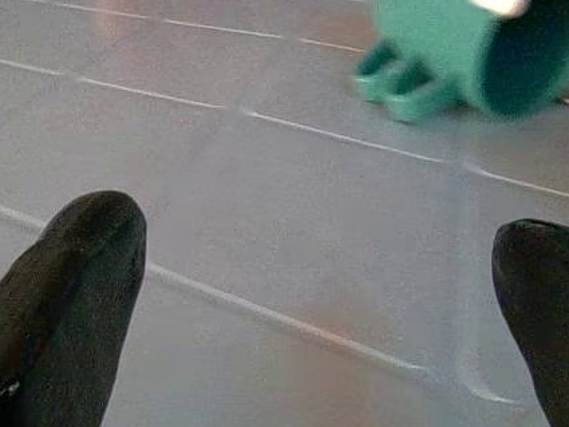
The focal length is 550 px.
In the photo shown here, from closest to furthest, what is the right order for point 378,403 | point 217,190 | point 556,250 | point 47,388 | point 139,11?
point 47,388, point 556,250, point 378,403, point 217,190, point 139,11

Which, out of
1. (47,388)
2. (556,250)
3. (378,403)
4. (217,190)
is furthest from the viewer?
(217,190)

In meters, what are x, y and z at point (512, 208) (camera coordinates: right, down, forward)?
(0.088, -0.002, 0.210)

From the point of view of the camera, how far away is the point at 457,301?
6.77 inches

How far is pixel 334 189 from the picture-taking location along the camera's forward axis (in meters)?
0.219

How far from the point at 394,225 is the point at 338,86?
0.117 metres

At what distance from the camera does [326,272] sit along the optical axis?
18.1cm

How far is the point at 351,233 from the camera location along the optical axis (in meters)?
0.197

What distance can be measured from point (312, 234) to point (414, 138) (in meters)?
0.084

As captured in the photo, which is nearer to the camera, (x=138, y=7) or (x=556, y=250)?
(x=556, y=250)

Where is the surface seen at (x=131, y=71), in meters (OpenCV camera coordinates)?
(-0.088, -0.082, 0.309)

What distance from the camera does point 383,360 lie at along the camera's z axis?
154 mm

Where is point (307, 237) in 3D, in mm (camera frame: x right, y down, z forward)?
(8, 9, 195)

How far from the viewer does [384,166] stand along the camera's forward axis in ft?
0.759

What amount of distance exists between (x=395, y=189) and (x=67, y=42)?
24.7cm

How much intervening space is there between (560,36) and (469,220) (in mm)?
125

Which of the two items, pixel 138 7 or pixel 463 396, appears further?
pixel 138 7

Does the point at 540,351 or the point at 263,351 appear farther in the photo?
the point at 263,351

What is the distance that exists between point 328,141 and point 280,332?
0.112m

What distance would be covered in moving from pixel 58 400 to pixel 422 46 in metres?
0.240

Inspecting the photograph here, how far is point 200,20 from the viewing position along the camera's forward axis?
1.247 feet

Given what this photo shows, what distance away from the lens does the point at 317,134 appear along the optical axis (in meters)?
0.252

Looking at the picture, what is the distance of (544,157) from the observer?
0.781 ft
